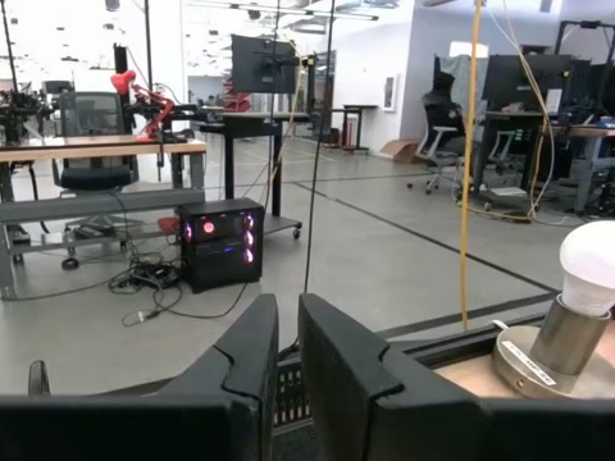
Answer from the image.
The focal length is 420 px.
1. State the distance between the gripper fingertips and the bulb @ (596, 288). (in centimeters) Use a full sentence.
The separation between the fingertips and the bulb @ (596, 288) measures 33.9 centimeters.
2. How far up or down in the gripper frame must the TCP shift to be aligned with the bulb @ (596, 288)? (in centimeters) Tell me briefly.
It's 9.4 centimeters down.
